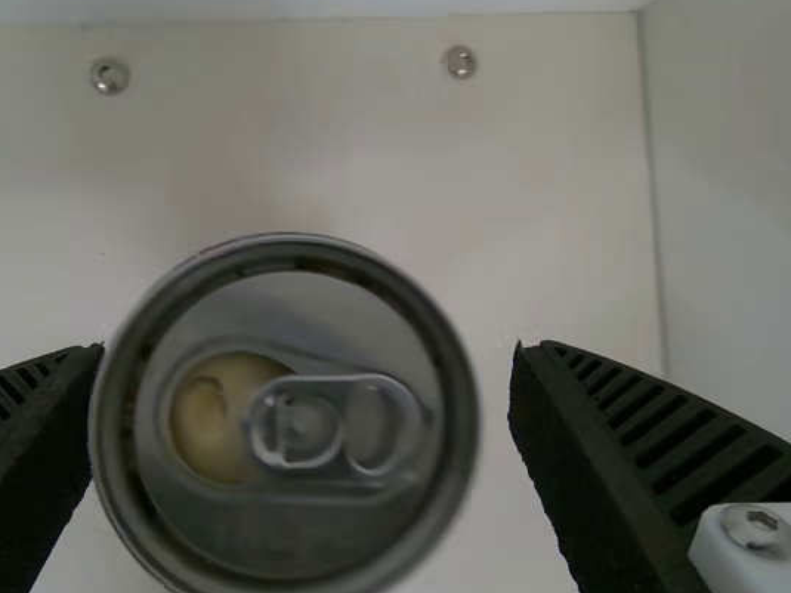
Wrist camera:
More than 0.03 m wide: is that true of the can seen at (x=286, y=401)? (yes/no) -> Yes
Can you tell how far the can seen at (x=286, y=401) is from the camera, in m? Just the number. -> 0.080
